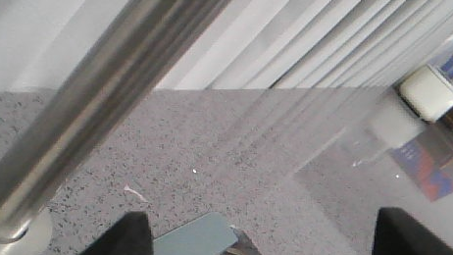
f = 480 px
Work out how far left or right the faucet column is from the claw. 1.6 inches to the left
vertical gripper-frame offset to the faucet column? 1.5 inches up
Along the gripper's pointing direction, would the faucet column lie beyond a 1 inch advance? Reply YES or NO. YES
